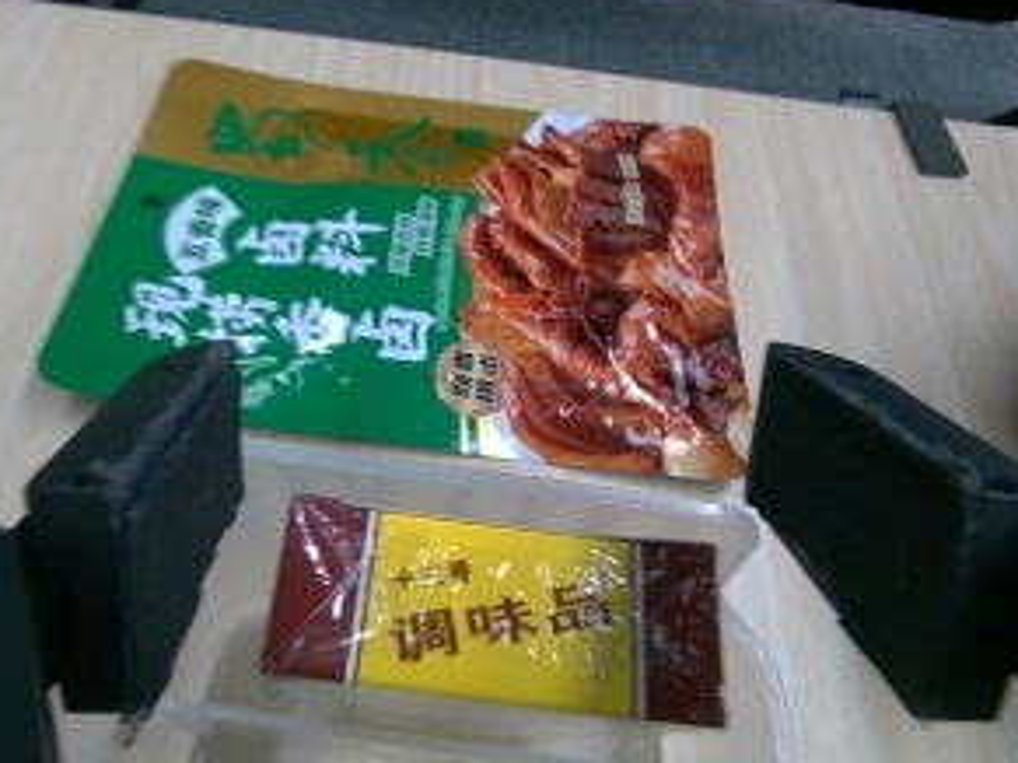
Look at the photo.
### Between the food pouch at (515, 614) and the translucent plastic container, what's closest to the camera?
The food pouch sits closer.

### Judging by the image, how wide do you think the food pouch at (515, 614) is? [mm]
roughly 22 millimetres

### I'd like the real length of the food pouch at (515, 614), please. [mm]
Around 58 millimetres long.

